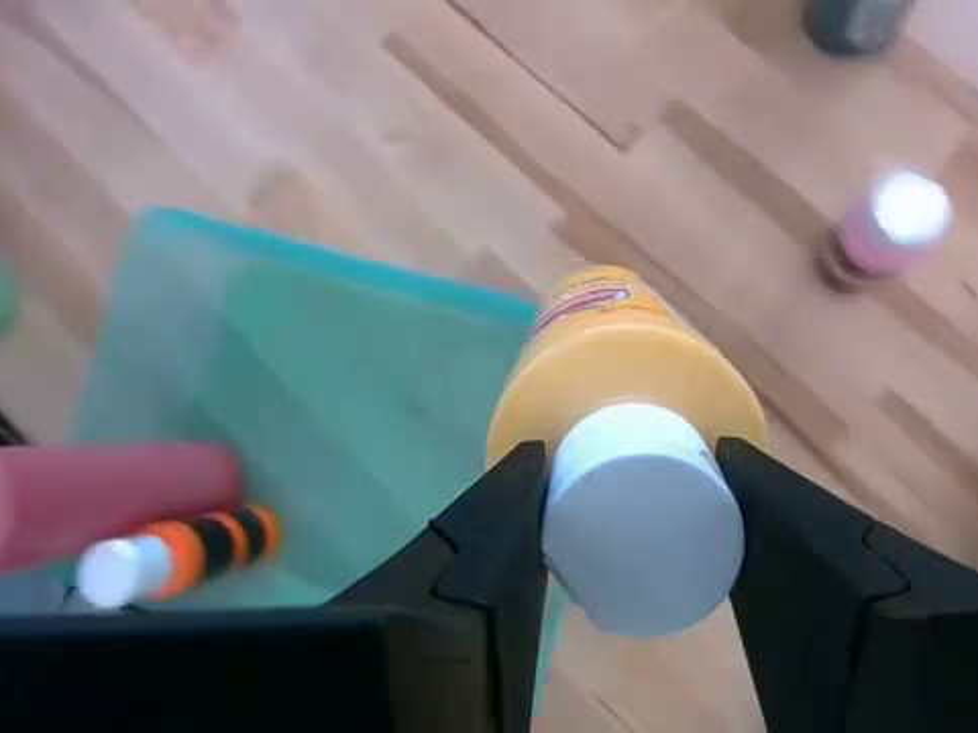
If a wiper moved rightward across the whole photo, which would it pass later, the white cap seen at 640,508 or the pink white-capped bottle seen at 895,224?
the pink white-capped bottle
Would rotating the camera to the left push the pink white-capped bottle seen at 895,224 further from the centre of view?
yes
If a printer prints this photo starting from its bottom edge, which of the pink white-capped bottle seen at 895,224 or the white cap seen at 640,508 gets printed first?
the white cap
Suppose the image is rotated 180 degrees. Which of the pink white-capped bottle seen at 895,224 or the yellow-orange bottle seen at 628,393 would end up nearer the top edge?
the yellow-orange bottle
